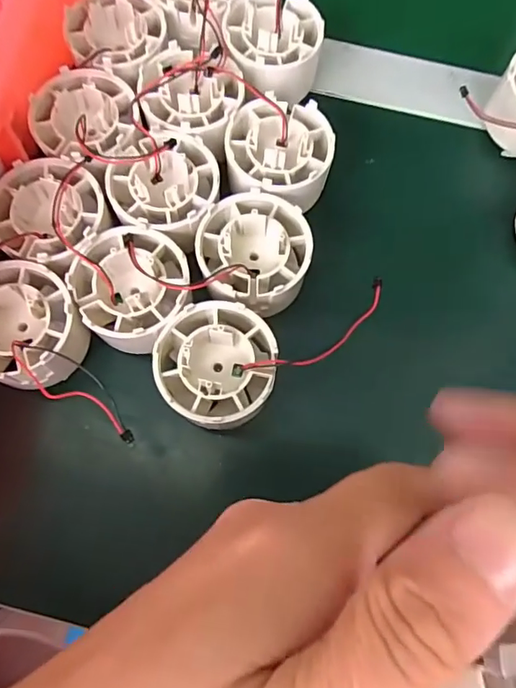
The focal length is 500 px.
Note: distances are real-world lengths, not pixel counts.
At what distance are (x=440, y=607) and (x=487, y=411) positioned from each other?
6.1cm

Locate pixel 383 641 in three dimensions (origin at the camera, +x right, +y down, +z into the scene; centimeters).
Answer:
(1.9, 4.5, 7.6)

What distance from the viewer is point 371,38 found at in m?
0.71

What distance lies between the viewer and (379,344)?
0.997 ft

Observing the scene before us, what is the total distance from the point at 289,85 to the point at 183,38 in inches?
2.42

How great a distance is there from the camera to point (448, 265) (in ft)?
1.00

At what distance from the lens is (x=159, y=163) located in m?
0.24

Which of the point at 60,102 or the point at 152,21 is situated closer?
the point at 60,102

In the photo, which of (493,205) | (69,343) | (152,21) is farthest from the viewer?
(493,205)

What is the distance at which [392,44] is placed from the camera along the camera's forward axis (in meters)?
0.72

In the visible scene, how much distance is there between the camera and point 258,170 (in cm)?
23.8

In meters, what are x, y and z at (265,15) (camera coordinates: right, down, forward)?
(0.004, -0.174, 0.265)

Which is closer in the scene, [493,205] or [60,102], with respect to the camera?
[60,102]

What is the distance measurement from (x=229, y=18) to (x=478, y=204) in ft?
0.57

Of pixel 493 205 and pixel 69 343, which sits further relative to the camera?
pixel 493 205

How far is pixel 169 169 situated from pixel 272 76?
73 mm

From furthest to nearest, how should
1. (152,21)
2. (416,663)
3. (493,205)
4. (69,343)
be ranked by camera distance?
(493,205)
(152,21)
(69,343)
(416,663)

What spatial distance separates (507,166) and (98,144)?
223mm

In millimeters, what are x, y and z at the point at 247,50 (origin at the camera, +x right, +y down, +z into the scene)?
(-6, -150, 256)

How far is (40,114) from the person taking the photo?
9.49 inches

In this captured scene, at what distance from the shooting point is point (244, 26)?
0.852 ft

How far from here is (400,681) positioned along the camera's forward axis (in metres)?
0.07
